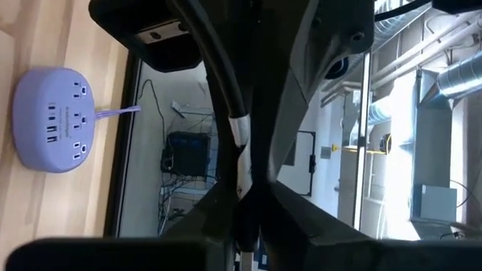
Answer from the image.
Query: A gripper heading camera-left to come level with the round purple power hub halts here. Which error is this, stopped short or overshot?
Result: Stopped short.
Query: Which way should the round purple power hub slide to reach the nearer side edge of the photo, right or left?
Result: Left.
